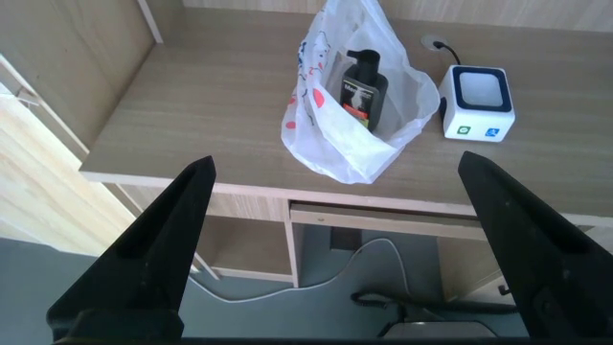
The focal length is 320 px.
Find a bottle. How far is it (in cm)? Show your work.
Position in the image: (365, 82)
Edge pixels: (342, 85), (385, 93)
Apparent span = √((385 - 342)² + (93 - 85)²) = 44 px
True span ≈ 6.3 cm
Depth = focal length × true span / apparent span = 320 × 6.3 / 44 = 45.8 cm
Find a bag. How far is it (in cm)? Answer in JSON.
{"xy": [346, 152], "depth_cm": 42.7}
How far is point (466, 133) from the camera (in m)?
0.496
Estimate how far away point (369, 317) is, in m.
1.001
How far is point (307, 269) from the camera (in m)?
1.087
